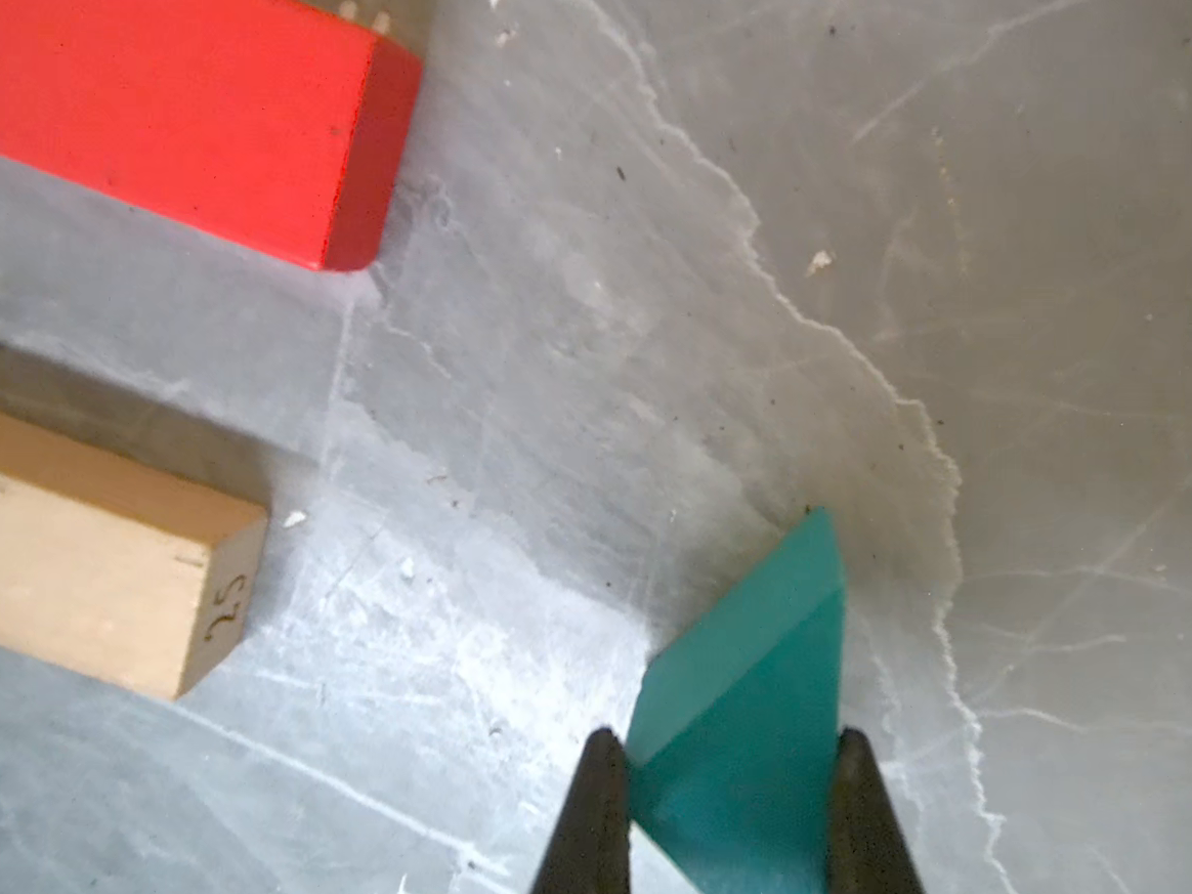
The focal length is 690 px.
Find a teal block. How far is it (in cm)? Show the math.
Location: (730, 743)
Endpoints: (628, 737), (835, 750)
Apparent size = sqrt((835 - 628)^2 + (750 - 737)^2) = 207 px
Actual size: about 2.7 cm
Depth = focal length * actual size / apparent size = 690 * 2.7 / 207 = 9.0 cm
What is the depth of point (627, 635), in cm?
11.5
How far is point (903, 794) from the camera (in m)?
0.120
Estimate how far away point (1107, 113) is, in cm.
10.4
